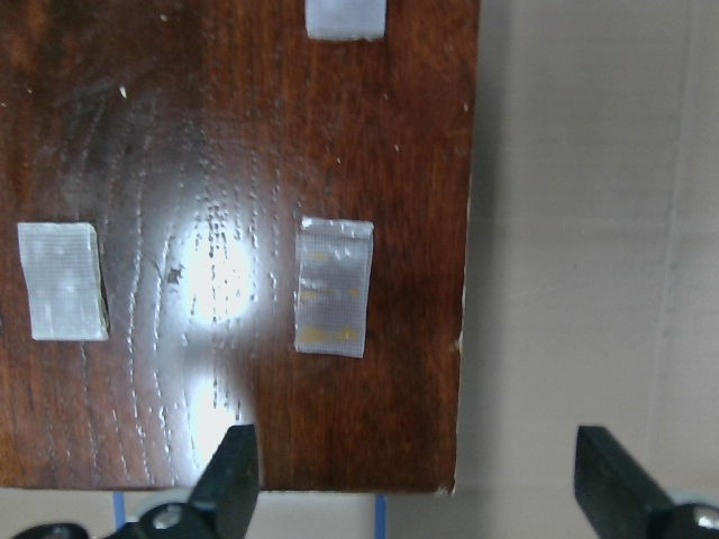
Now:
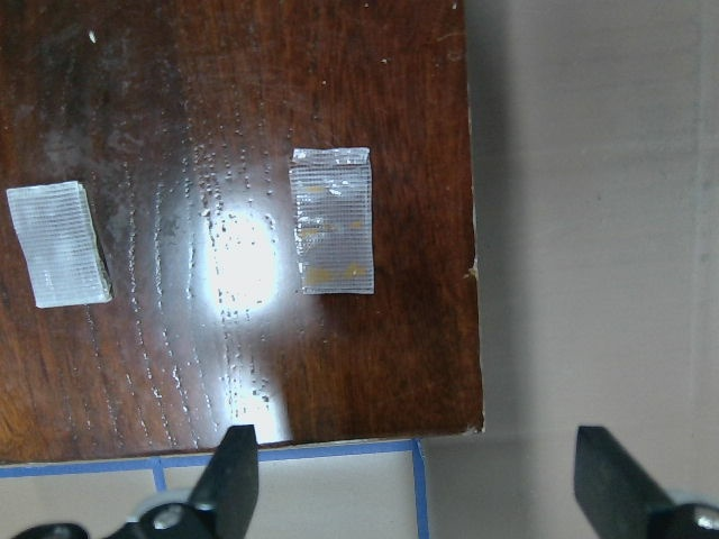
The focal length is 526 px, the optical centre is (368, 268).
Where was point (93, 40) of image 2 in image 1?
[124, 95]
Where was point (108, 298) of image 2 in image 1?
[105, 336]
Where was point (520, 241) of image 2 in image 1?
[497, 301]
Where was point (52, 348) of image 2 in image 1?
[42, 379]
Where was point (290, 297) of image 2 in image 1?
[282, 351]
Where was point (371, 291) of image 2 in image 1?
[360, 355]
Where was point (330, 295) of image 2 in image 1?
[322, 355]
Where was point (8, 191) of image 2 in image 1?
[19, 225]
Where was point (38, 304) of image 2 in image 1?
[34, 336]
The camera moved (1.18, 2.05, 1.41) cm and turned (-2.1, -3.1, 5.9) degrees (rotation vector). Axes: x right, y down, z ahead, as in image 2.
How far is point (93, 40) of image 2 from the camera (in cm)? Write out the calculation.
Same point in image 1: (124, 95)
Lens distortion: small
With the camera's turn undone = (124, 95) rotated by (2.1, 3.1, -5.9) degrees = (138, 102)
Disparity in y = 102 - 40 = 62 px
Pixels from centre = 102 - 268 = -166 px
Depth = (focal length × move down - pixels from centre × move ahead) / disparity = (526 × 2.05 - (-166) × 1.41) / 62 = (1078.3 - (-234.06)) / 62 = 1312.36 / 62 = 21.2 cm
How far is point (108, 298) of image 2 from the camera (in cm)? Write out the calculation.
Same point in image 1: (105, 336)
Lens distortion: small
With the camera's turn undone = (105, 336) rotated by (2.1, 3.1, -5.9) degrees = (148, 339)
Disparity in y = 339 - 298 = 41 px
Pixels from centre = 339 - 268 = 71 px
Depth = (focal length × move down - pixels from centre × move ahead) / disparity = (526 × 2.05 - 71 × 1.41) / 41 = (1078.3 - 100.11) / 41 = 978.19 / 41 = 23.9 cm
